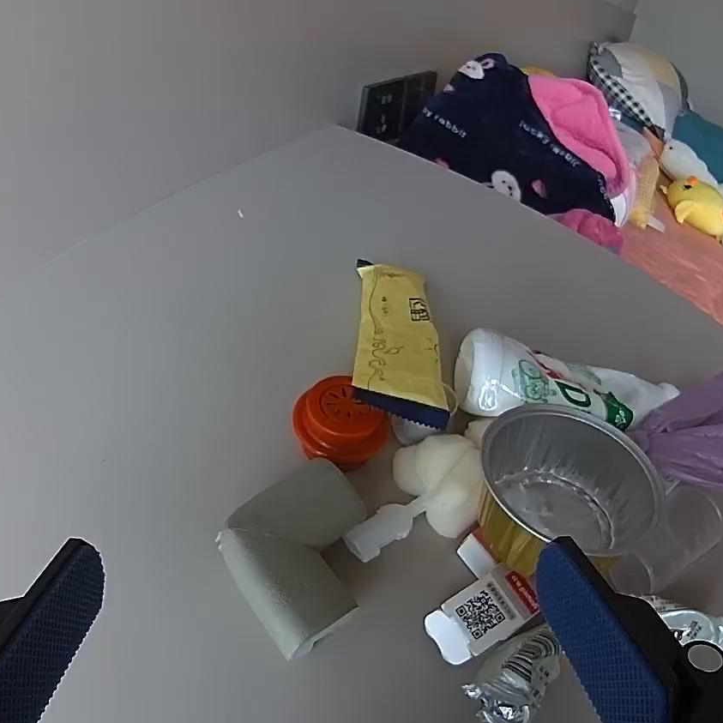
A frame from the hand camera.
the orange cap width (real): 41 millimetres
